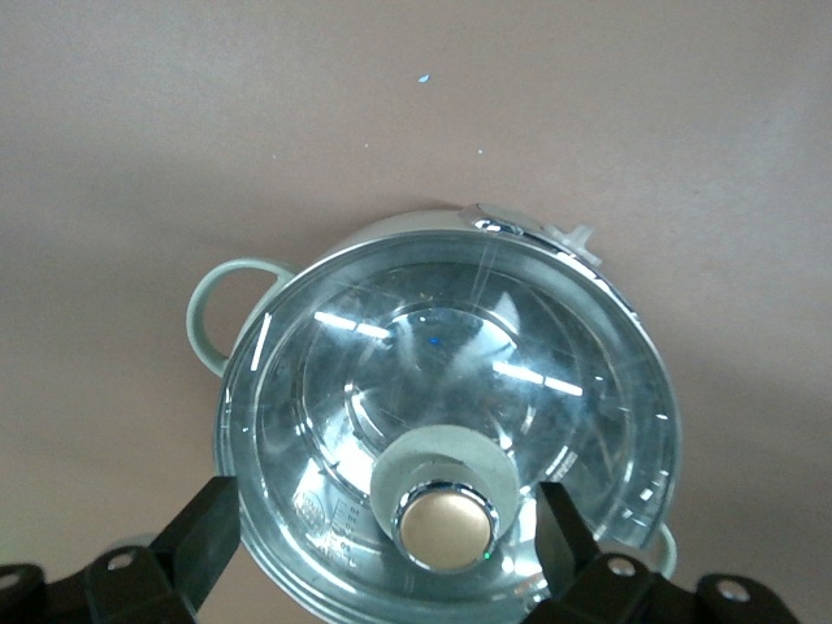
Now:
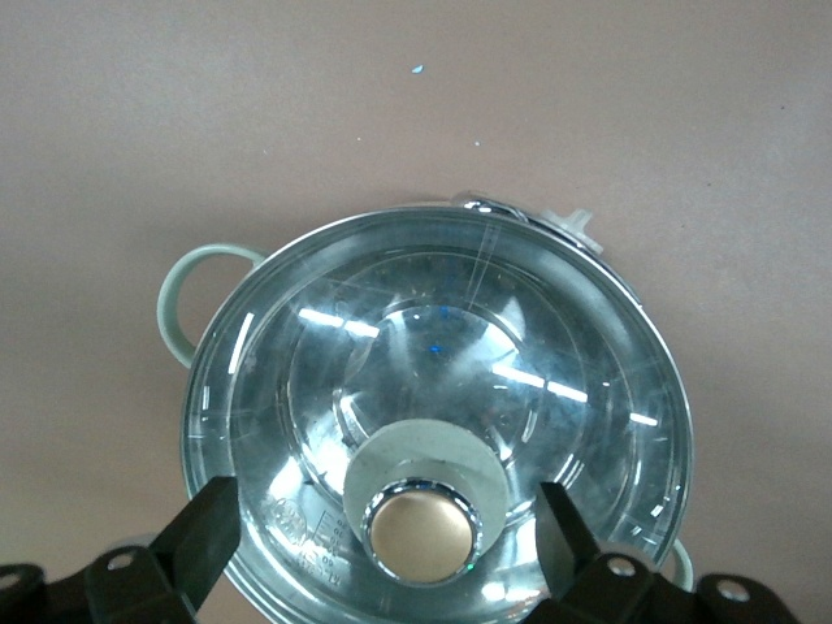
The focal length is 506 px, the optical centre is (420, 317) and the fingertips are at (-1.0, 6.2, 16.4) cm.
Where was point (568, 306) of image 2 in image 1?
[567, 313]
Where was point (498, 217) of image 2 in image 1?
[508, 239]
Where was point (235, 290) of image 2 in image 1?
[263, 304]
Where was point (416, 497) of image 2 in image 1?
[440, 497]
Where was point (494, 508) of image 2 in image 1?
[507, 502]
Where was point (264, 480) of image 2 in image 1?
[286, 473]
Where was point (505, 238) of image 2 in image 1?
[509, 255]
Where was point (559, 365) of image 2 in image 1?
[555, 362]
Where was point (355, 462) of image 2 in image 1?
[381, 463]
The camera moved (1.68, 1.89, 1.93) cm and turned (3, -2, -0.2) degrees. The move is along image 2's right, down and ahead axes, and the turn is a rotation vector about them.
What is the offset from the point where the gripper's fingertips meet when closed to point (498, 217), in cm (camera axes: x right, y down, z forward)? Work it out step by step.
In image 1: (508, 239)
Lens distortion: small
Without the rotation = (508, 239) rotated by (-3, 2, 0.2) degrees = (526, 266)
Parallax in y = 266 - 217 = 49 px
Pixels from centre = 266 - 317 = -51 px
Depth = (focal length * move down - pixels from centre * move ahead) / parallax = (506 * 1.89 - (-51) * 1.93) / 49 = (956.34 - (-98.43)) / 49 = 1054.77 / 49 = 21.5 cm
Right of the camera = (x - centre x) * depth / focal length = (498 - 420) * 21.5 / 506 = 3.3 cm
Down from the camera = (y - centre y) * depth / focal length = (217 - 317) * 21.5 / 506 = -4.2 cm
Offset = (right, down, depth) - fingertips = (3.3, -4.2, 21.5) - (-1.0, 6.2, 16.4) = (4.3, -10.4, 5.1) cm
Would the fingertips close on that exact spot? no
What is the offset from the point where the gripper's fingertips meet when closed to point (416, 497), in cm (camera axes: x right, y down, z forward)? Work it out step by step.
In image 1: (440, 497)
Lens distortion: small
Without the rotation = (440, 497) rotated by (-3, 2, 0.2) degrees = (458, 528)
Parallax in x = 458 - 416 = 42 px
Pixels from centre = 458 - 420 = 38 px
Depth = (focal length * move right - pixels from centre * move ahead) / parallax = (506 * 1.68 - 38 * 1.93) / 42 = (850.08 - 73.34) / 42 = 776.74 / 42 = 18.5 cm
Right of the camera = (x - centre x) * depth / focal length = (416 - 420) * 18.5 / 506 = -0.1 cm
Down from the camera = (y - centre y) * depth / focal length = (497 - 317) * 18.5 / 506 = 6.6 cm
Offset = (right, down, depth) - fingertips = (-0.1, 6.6, 18.5) - (-1.0, 6.2, 16.4) = (0.9, 0.4, 2.1) cm
Would the fingertips close on that exact spot? no
